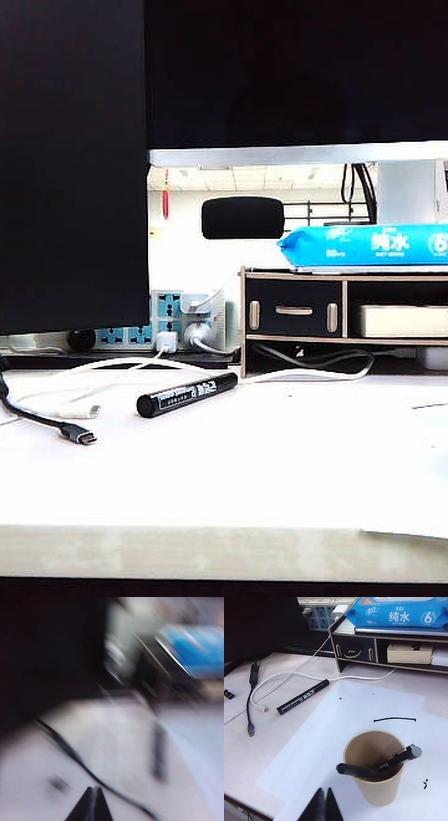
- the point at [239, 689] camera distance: 595 millimetres
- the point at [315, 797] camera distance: 86 millimetres
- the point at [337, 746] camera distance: 390 millimetres
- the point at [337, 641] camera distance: 484 millimetres
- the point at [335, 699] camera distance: 481 millimetres
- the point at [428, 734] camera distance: 365 millimetres
